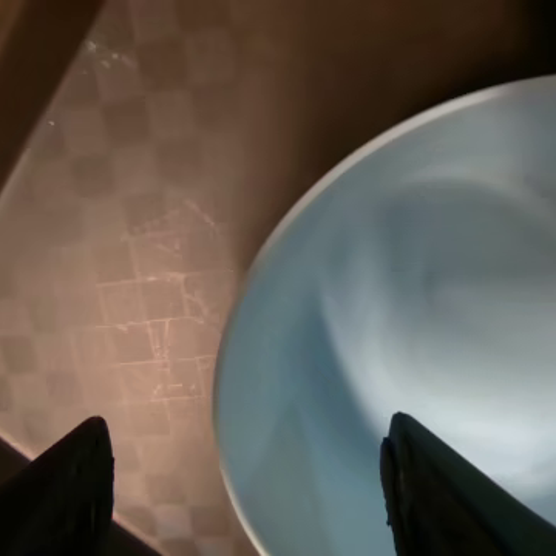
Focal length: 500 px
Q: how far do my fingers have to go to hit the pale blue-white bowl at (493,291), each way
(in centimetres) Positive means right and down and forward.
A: +6.6, -1.4, +4.5
